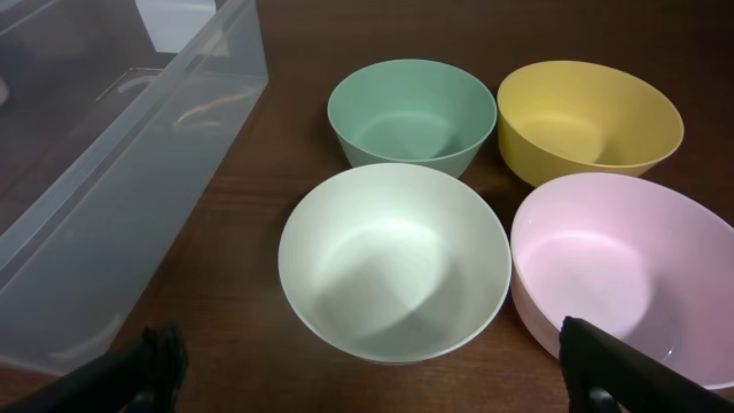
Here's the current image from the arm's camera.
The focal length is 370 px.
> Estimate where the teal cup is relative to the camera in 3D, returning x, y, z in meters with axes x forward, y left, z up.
[0.330, -0.042, 0.086]
